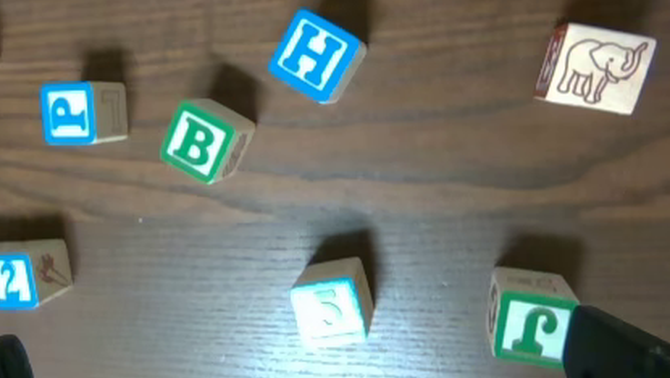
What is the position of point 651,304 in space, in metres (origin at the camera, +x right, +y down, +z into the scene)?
(0.137, 0.050, 0.243)

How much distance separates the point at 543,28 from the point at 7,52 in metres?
0.28

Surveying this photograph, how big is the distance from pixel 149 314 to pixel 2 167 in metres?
0.12

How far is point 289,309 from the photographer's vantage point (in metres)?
0.27

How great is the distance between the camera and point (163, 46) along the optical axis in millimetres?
260

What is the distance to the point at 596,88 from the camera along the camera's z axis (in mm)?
203

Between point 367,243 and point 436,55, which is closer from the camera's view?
point 436,55

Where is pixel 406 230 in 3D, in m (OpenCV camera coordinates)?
(0.033, 0.020, 0.256)

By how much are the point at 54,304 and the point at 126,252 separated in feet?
0.21

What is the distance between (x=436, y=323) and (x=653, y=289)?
0.306ft

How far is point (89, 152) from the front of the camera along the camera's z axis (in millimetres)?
278

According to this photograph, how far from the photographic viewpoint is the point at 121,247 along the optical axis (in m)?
0.28

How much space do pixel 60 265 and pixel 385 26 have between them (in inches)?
8.61

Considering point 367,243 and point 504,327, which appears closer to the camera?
point 504,327

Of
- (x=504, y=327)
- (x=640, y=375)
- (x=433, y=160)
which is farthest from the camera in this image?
(x=433, y=160)

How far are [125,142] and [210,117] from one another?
7.1 cm

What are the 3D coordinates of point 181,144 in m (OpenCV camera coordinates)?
(-0.071, -0.020, 0.235)

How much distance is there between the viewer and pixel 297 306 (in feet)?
0.79

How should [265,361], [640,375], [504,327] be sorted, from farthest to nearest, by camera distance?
[265,361] > [504,327] > [640,375]

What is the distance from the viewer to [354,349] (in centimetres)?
27.1

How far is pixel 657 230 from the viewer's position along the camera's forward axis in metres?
0.24

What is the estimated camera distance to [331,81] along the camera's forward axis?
0.719 feet

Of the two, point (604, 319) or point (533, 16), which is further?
point (533, 16)
